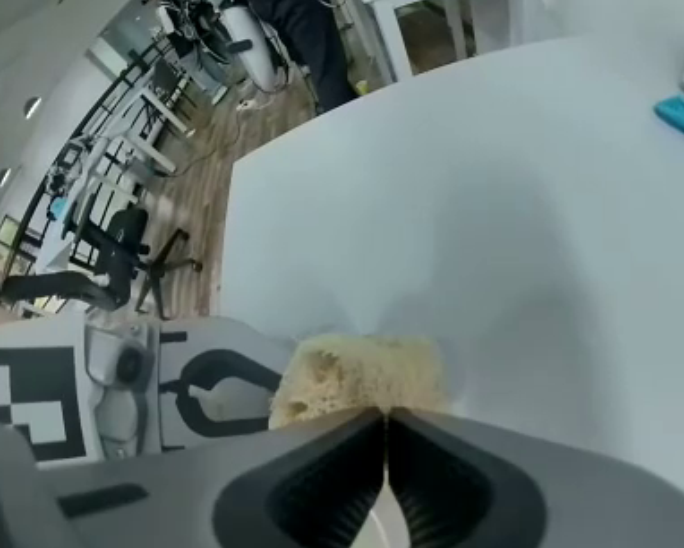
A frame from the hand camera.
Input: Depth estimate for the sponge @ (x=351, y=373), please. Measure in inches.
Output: Estimated at 4.7 in.
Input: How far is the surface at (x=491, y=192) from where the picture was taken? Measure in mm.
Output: About 214 mm from the camera.
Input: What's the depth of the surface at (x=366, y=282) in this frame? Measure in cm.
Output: About 23.7 cm from the camera.
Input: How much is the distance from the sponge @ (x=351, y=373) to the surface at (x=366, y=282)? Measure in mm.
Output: Best guess: 126 mm.
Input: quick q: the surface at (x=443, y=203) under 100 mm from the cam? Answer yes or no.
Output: No
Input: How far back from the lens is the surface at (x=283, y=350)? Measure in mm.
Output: Around 171 mm.
